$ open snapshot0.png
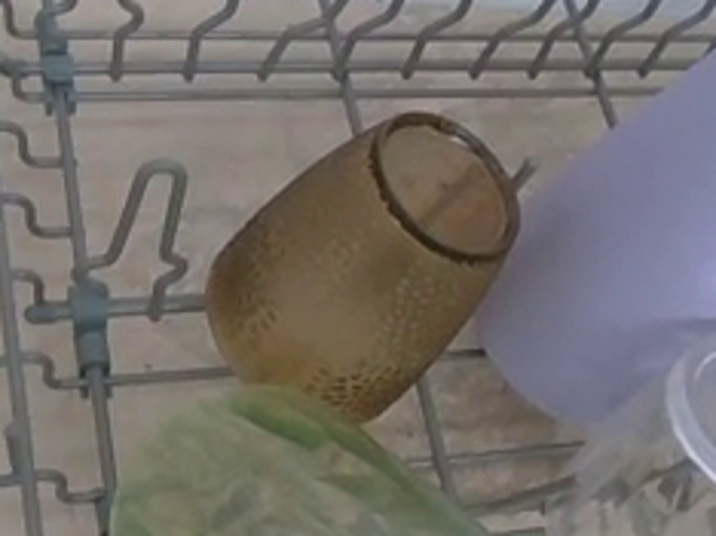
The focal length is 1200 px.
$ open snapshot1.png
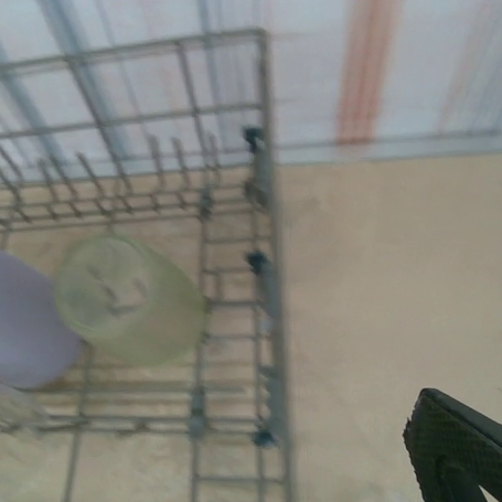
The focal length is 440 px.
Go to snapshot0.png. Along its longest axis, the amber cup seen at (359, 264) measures 10 centimeters.
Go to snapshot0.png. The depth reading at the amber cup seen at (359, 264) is 32 centimeters.
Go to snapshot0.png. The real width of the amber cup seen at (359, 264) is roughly 6 centimeters.
